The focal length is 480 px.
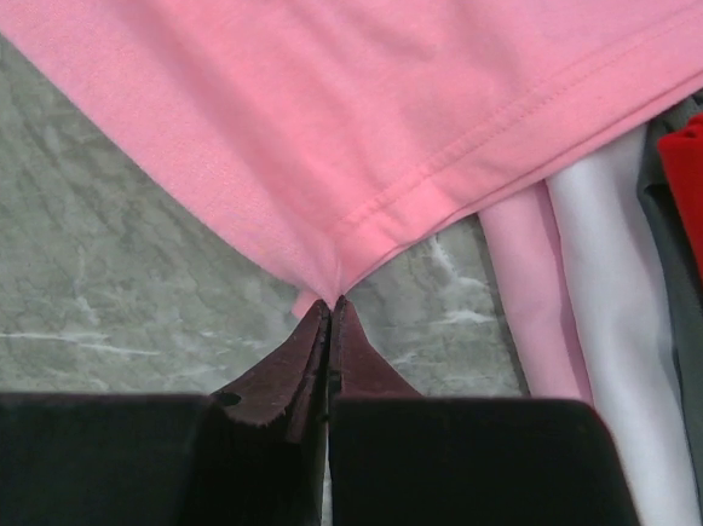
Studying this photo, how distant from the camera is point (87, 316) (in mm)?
195

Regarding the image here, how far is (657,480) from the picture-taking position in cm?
18.8

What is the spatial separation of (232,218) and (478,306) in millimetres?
112

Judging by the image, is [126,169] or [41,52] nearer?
[41,52]

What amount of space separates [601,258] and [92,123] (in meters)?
0.189

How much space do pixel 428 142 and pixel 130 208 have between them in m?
0.118

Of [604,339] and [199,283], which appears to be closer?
[604,339]

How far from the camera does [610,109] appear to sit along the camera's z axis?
0.144 meters

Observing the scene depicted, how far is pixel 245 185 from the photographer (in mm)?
159

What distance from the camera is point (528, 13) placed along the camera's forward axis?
0.503 ft

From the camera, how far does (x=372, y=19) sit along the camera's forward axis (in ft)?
0.560

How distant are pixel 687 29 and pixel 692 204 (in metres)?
0.061

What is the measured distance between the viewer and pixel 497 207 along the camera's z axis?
0.579 ft

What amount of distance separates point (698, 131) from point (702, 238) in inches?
1.17

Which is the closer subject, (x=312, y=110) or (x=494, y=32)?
(x=494, y=32)

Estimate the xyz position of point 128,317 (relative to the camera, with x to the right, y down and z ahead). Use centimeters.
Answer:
(-9.2, 2.3, 19.7)

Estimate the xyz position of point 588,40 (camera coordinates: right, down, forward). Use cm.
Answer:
(7.5, -7.1, 14.8)

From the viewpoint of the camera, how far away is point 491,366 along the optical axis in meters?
0.217

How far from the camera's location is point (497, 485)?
0.030 m

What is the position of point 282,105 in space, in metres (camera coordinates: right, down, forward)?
(-0.026, -0.058, 0.175)

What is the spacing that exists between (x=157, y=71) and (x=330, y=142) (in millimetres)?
65
